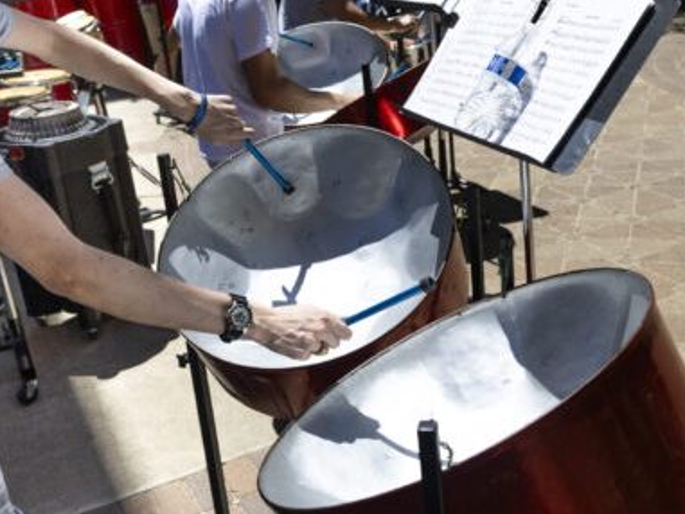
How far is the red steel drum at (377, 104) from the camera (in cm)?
234.0
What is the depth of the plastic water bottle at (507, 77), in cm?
139.4
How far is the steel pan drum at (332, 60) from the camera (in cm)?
254.7
